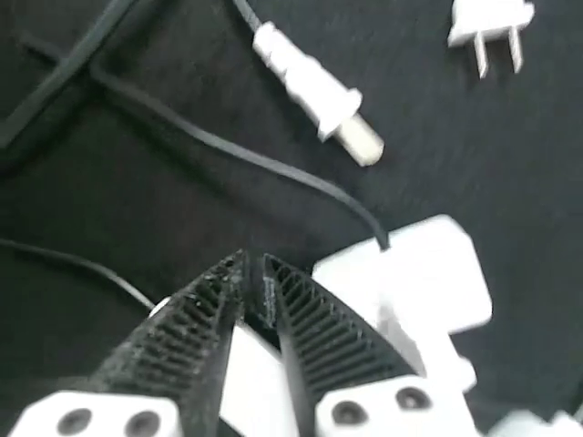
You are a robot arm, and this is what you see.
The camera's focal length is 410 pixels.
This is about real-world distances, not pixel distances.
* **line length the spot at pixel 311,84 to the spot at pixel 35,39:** 8.9 cm
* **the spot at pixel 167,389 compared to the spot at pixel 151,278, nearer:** the spot at pixel 167,389
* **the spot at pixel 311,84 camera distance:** 12.3 cm
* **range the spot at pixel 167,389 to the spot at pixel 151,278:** 6.4 cm
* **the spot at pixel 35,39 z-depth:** 13.1 cm
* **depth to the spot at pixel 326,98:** 12.1 cm
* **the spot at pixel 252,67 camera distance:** 13.8 cm
